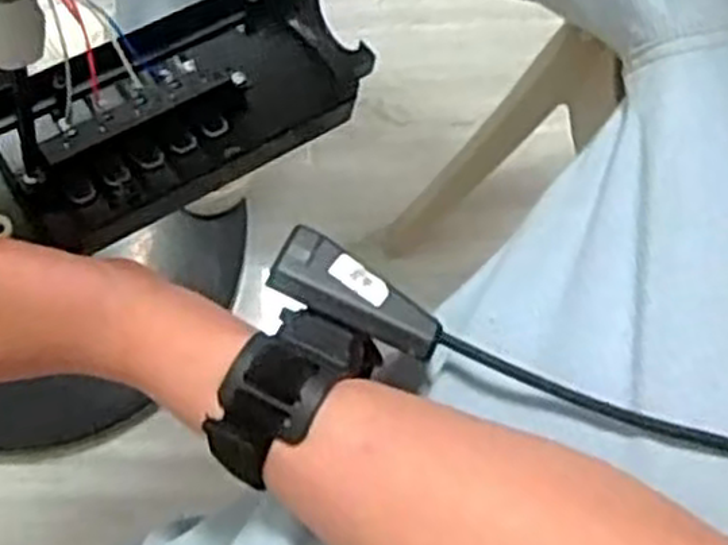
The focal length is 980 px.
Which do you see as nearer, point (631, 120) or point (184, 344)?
point (184, 344)

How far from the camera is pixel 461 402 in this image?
16.10 inches

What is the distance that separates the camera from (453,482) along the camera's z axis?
1.114 ft

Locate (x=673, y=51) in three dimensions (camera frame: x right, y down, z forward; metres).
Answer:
(0.130, -0.095, 0.431)

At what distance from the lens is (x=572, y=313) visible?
412 mm

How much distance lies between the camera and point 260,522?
0.39 m

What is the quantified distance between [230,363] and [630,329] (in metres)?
0.15

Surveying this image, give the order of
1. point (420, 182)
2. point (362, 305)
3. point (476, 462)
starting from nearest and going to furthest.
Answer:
point (476, 462) < point (362, 305) < point (420, 182)

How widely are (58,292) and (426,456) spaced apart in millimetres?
144

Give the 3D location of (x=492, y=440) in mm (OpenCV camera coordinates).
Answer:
(43, 57, 356)

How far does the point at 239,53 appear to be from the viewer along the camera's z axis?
503 mm

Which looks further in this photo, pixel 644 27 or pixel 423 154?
pixel 423 154

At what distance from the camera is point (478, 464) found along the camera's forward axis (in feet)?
1.13

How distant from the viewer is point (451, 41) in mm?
1055

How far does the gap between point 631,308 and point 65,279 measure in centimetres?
21.9

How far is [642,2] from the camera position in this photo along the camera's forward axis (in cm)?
44.1

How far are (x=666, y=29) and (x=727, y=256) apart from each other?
10.5 cm

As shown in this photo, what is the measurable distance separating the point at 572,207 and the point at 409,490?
16.1 centimetres

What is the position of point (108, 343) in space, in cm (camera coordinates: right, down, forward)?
(-9.6, 2.7, 36.6)

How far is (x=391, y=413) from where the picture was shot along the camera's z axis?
0.36 meters

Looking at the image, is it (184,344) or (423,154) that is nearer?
(184,344)

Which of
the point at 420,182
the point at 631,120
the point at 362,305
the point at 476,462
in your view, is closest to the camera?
the point at 476,462

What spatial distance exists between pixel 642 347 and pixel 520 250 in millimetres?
70
